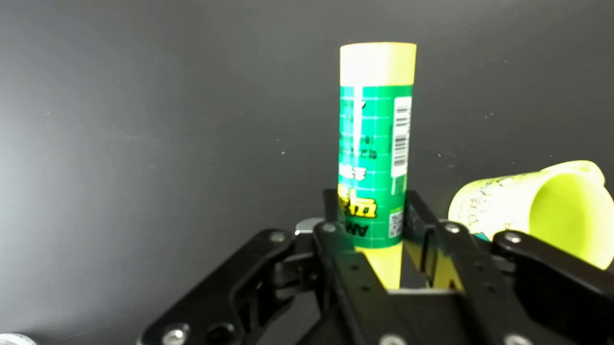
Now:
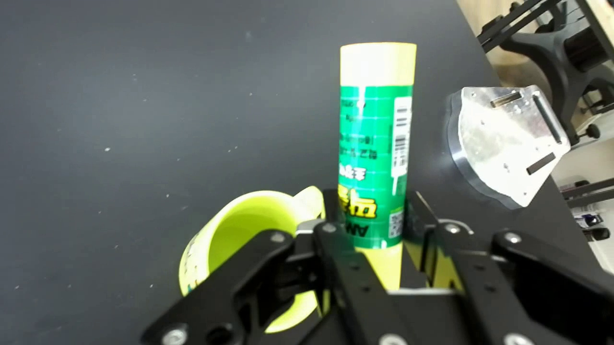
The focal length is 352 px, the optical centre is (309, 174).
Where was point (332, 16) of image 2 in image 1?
out of view
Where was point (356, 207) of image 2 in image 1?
moved
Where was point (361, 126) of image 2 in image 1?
moved
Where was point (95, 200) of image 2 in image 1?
hidden
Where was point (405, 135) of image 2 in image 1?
moved
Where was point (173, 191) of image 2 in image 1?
[446, 147]
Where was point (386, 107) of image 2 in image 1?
moved
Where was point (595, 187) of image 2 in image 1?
out of view
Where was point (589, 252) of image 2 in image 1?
out of view
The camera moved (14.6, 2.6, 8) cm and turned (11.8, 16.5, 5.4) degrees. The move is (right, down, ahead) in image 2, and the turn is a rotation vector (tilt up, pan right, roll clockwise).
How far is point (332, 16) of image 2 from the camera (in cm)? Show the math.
In image 1: out of view, so can't triangulate
Estimated depth ≈ 45.7 cm
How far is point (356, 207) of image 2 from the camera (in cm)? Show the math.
In image 1: it moved, so can't triangulate
Estimated depth ≈ 15.8 cm
